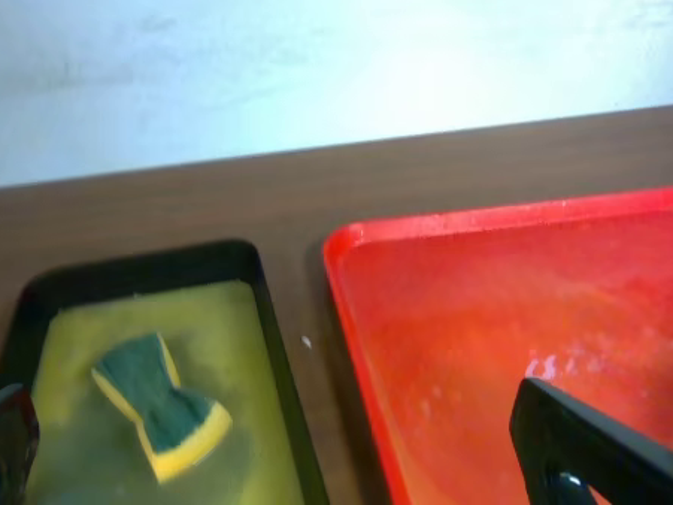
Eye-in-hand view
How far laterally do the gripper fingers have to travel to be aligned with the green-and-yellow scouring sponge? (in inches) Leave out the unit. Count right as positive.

-2

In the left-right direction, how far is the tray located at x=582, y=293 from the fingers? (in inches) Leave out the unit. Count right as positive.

10

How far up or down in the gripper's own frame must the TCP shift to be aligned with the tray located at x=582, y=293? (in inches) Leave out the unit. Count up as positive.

-5

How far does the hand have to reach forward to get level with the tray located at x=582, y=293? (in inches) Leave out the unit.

10

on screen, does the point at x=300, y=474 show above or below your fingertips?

below

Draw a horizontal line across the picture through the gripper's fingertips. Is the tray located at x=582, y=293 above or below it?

above

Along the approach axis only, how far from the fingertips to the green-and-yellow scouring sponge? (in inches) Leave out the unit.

5

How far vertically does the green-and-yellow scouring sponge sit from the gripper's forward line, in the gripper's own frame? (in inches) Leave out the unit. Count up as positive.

-6

